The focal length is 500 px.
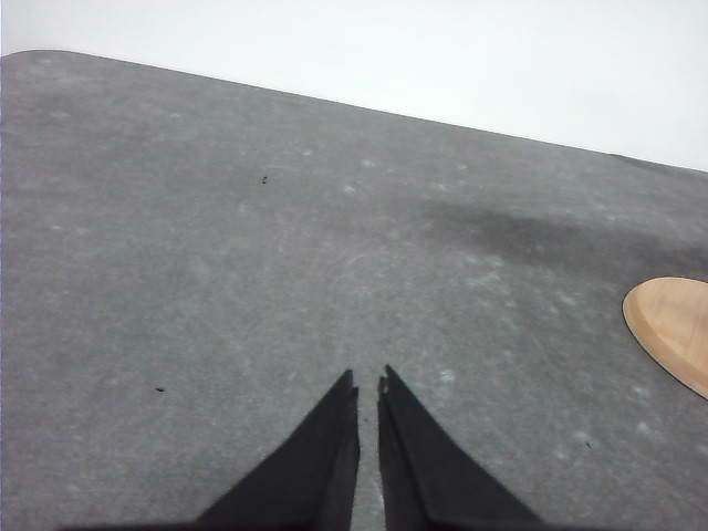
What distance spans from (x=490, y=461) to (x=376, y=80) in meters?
0.56

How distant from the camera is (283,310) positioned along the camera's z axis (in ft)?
1.03

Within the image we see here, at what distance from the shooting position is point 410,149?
59.8cm

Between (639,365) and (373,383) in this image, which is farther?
(639,365)

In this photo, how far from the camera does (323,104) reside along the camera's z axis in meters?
0.68

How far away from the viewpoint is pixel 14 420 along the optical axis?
0.22 metres

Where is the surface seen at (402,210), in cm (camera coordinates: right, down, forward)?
(3.1, -5.0, 46.0)

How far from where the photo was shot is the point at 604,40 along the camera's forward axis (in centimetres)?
65.1

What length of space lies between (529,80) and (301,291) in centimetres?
51.0

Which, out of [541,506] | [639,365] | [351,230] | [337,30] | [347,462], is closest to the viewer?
[347,462]

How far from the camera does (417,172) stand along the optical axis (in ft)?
1.79

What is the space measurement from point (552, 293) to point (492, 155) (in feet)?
0.98

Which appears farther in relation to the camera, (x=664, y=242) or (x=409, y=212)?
(x=664, y=242)

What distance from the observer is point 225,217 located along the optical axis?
0.39 metres

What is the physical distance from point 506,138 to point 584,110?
114 millimetres

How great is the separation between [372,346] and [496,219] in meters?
0.24

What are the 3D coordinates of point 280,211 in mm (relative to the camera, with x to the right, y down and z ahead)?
(-73, -44, 415)

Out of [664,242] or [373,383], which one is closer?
[373,383]

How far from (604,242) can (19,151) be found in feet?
1.72

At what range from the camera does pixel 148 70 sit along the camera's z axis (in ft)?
2.17

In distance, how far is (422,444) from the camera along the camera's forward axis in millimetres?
89

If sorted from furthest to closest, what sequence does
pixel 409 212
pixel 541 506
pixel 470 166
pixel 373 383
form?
pixel 470 166, pixel 409 212, pixel 373 383, pixel 541 506

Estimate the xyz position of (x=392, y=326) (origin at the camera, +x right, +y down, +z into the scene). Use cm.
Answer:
(1.5, 4.0, 32.0)
